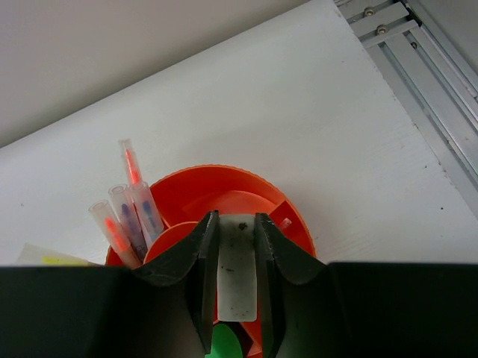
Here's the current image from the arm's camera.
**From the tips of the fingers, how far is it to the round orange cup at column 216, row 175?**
10.0 centimeters

